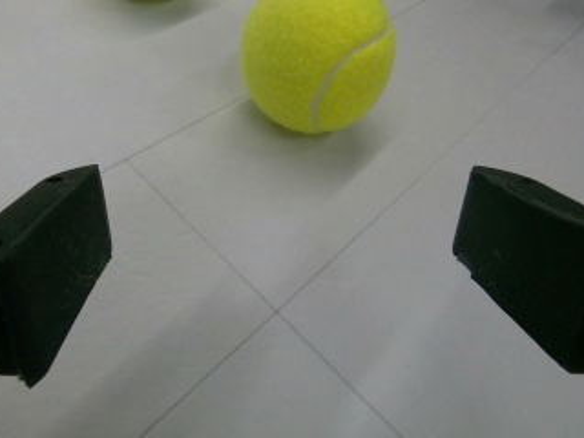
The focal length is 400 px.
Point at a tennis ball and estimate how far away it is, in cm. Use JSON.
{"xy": [320, 42], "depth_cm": 14.4}
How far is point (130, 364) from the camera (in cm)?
12.2
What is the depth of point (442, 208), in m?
0.176
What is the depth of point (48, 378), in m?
0.117
